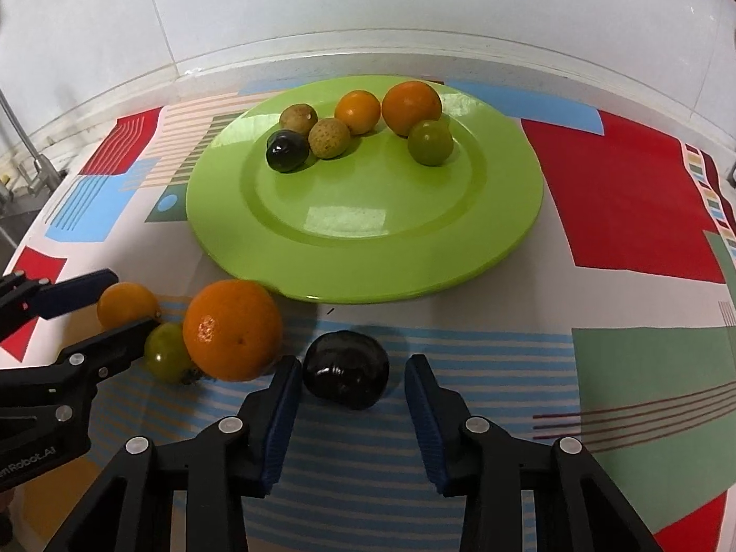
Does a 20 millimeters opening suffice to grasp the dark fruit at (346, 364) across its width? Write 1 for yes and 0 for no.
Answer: 0
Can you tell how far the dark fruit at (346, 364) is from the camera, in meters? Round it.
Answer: 0.11 meters
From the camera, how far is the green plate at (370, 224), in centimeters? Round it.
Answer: 17 centimeters
